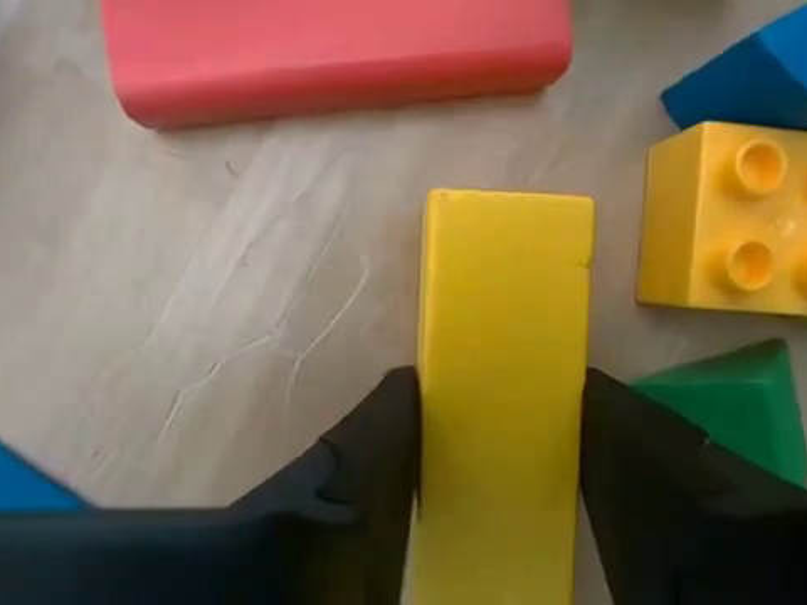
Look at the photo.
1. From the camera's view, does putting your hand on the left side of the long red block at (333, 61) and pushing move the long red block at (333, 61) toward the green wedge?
yes
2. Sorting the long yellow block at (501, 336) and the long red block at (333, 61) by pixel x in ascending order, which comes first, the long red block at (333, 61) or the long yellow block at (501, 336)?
the long red block
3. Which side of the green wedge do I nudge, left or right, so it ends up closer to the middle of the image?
right
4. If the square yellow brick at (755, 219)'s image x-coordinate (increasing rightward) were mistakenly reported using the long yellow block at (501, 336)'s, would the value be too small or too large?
too small
